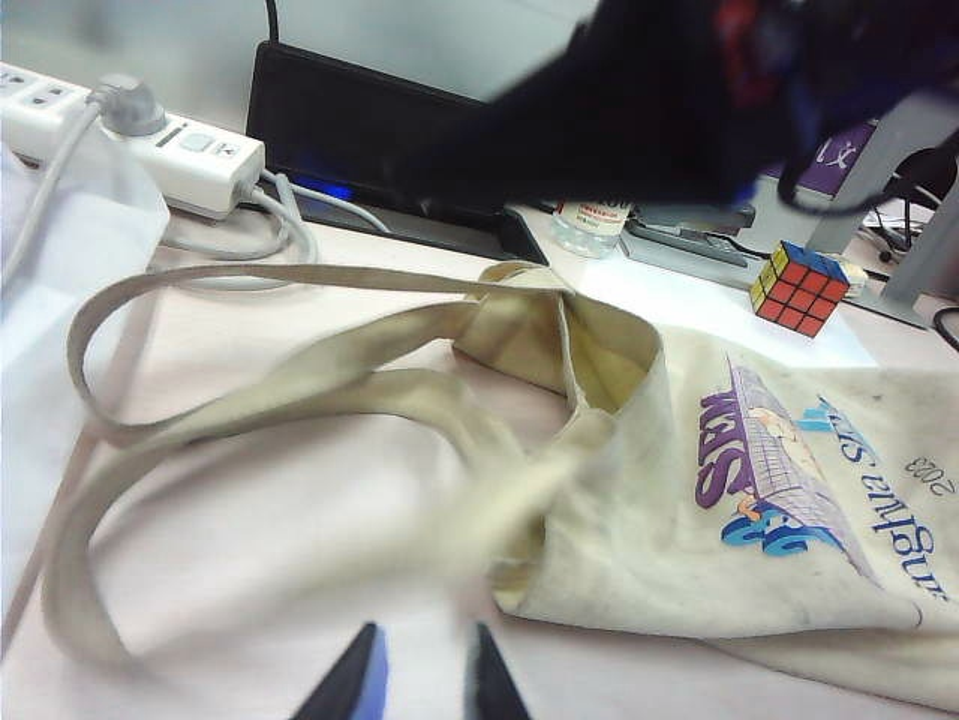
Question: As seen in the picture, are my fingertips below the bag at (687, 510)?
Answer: Yes.

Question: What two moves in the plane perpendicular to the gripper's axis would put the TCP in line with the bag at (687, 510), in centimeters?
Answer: Move the gripper 10.3 centimeters right and 14.7 centimeters down.

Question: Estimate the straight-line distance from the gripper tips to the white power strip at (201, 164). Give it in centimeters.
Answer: My estimate: 39.7 centimeters.

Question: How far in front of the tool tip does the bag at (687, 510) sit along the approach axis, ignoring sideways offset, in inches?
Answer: Looks like 7.6 inches.

